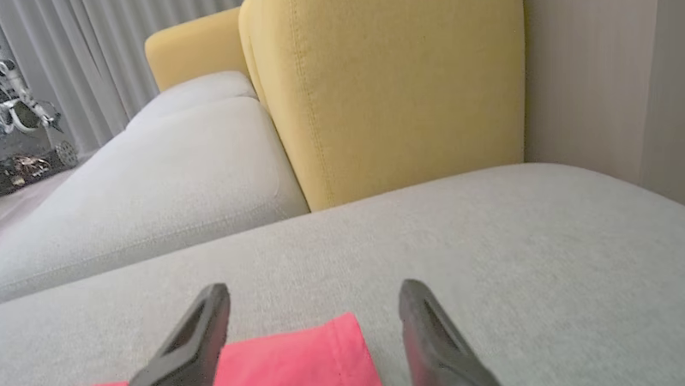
Question: Which one is less deep in the scene, the spot at pixel (x=370, y=227) or the spot at pixel (x=51, y=66)?
1) the spot at pixel (x=370, y=227)
2) the spot at pixel (x=51, y=66)
Answer: 1

Question: How far from the camera would you say the spot at pixel (x=99, y=29) is?
1) 63.9 inches
2) 130.3 inches
Answer: 2

Question: Am I right that the spot at pixel (x=566, y=262) is closer to the camera than the spot at pixel (x=74, y=103), or not?
1) Yes
2) No
Answer: 1

Question: Estimate the distance from the camera to the spot at pixel (x=375, y=43).
1) 10.1 inches
2) 5.0 inches
3) 20.7 inches
Answer: 3

Question: What's the distance to the spot at pixel (x=264, y=300) from the camera position?
1) 24.7 inches
2) 50.4 inches
3) 12.1 inches
4) 5.9 inches
Answer: 3

Question: How far are the spot at pixel (x=264, y=300) and the spot at pixel (x=51, y=66) from each other?
1) 151.8 inches
2) 73.3 inches
Answer: 1

